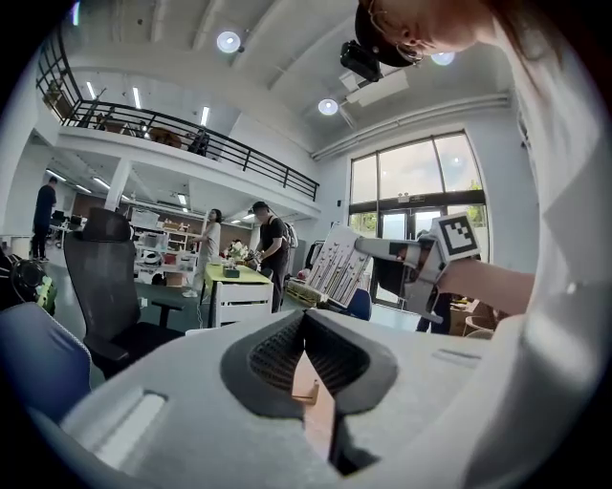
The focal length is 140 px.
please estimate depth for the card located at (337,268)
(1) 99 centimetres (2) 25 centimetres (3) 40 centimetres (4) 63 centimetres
2
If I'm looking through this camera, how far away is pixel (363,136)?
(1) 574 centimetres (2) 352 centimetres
2
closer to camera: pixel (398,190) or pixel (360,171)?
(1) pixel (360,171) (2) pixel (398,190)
2
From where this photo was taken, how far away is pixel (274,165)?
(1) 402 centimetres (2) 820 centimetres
1
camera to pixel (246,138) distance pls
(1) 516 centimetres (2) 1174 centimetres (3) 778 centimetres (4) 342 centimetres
4
